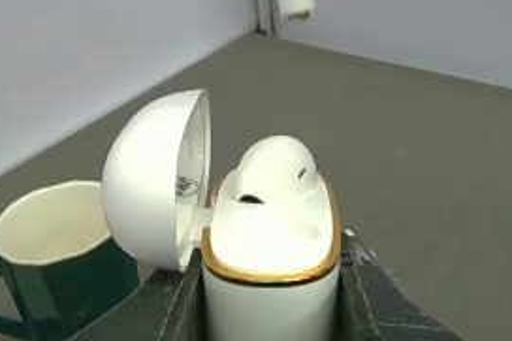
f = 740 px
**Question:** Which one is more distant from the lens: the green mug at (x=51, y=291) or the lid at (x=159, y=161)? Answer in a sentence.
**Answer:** Between the green mug at (x=51, y=291) and the lid at (x=159, y=161), the one lying at greater depth is the green mug.

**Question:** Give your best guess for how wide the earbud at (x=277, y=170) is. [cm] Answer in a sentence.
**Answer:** A gripper closing on the earbud at (x=277, y=170) needs an opening of about 1.3 cm.

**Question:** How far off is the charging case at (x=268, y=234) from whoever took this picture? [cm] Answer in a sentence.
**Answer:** The picture puts the charging case at (x=268, y=234) at a depth of 11.6 cm.

